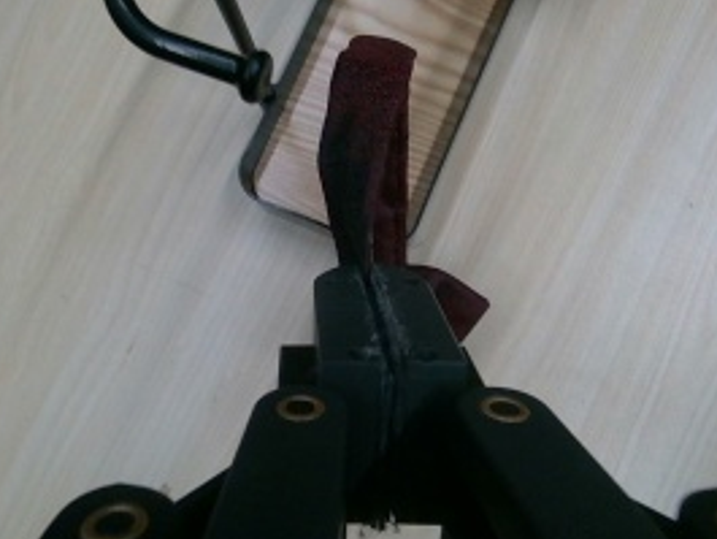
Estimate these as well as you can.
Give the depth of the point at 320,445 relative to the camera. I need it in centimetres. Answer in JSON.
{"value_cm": 6.7}
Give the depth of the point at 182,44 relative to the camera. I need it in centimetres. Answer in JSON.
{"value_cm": 14.4}
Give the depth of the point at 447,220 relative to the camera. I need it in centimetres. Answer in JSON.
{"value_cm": 32.3}
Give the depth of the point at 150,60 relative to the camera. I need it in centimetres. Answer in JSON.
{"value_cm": 34.9}
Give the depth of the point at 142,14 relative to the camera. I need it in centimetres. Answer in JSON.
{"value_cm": 14.7}
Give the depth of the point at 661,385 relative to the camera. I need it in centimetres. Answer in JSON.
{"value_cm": 30.5}
